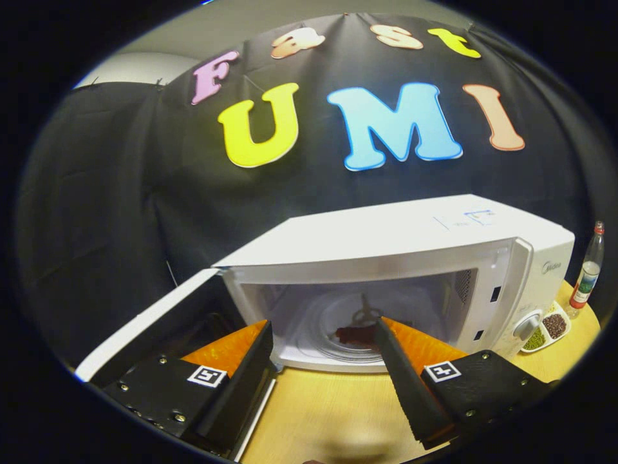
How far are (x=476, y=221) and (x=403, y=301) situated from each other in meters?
0.230

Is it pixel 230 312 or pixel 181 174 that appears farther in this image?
pixel 181 174

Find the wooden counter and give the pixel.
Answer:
(323, 412)

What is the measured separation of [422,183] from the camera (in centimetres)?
49.2

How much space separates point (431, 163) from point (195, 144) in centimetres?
80.4

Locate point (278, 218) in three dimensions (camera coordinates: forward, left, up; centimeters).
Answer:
(63.6, 9.3, 4.6)

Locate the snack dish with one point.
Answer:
[549,327]

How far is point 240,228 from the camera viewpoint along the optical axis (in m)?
0.677

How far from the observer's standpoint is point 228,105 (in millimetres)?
601

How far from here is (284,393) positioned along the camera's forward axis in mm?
228

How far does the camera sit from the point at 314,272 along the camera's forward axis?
16.6 cm

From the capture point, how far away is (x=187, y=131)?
2.161ft

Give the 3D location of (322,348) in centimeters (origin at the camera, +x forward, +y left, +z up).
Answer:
(27.7, -1.8, -20.5)

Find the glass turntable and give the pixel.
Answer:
(324,317)

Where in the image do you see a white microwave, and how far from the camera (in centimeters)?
(407, 258), 13.7 centimeters

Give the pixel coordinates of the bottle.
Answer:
(588, 270)

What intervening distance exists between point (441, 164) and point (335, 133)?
12.17 inches

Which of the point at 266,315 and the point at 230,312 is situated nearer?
the point at 230,312

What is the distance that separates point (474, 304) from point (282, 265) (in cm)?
18.0

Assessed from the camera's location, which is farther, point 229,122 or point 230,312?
point 229,122

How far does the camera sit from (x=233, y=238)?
69.2cm

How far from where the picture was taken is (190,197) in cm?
70.0
